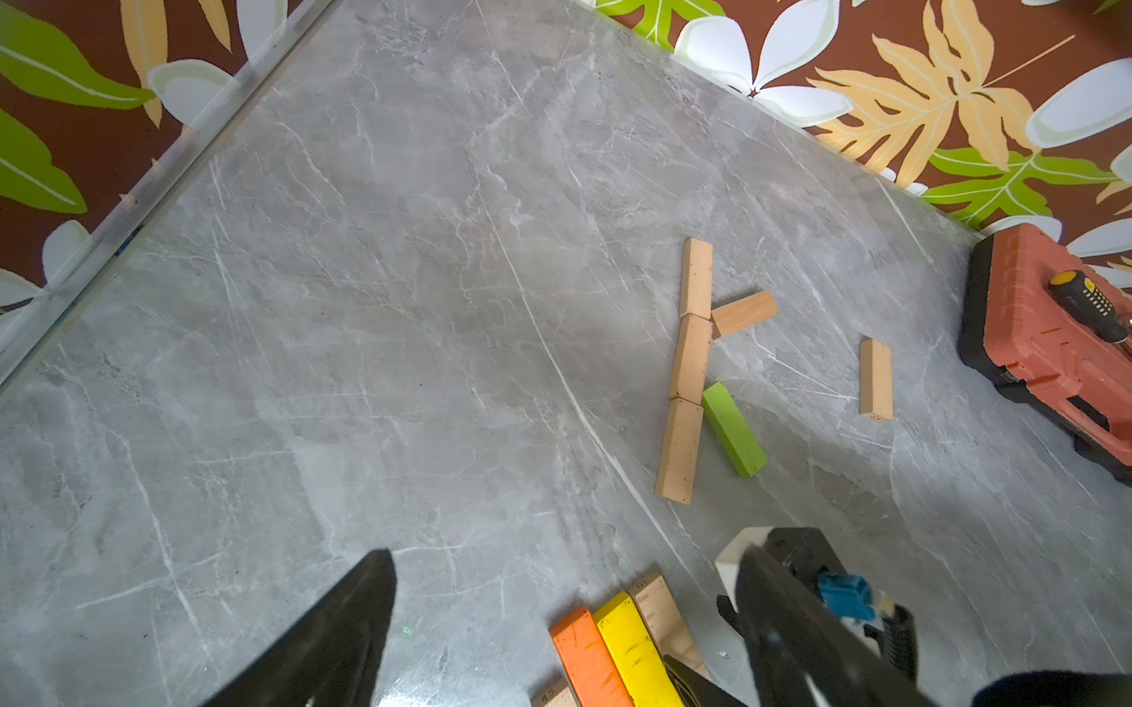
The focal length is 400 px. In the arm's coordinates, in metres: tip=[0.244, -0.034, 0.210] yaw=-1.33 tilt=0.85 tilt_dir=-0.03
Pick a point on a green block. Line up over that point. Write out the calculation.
Green block: pixel (734, 428)
Going straight down, the gripper lands at: (480, 526)
Gap right in the image ≈ 0.207 m
Gap up in the image ≈ 0.069 m
Image right, in the arm's axes = (cos(yaw), sin(yaw)) = (cos(-1.33), sin(-1.33)) = (0.238, -0.971)
Image up, in the arm's axes = (-sin(yaw), cos(yaw)) = (0.971, 0.238)
Move = gap right × image right + gap up × image up = 0.207 × (0.238, -0.971) + 0.069 × (0.971, 0.238) = (0.116, -0.185) m
Target = tip + move = (0.244, -0.034) + (0.116, -0.185) = (0.360, -0.219) m
Distance to move = √(0.116² + (-0.185)²) = 0.218 m
Lined up before moving (within 0.02 m)? 0.218 ≥ 0.02, so no
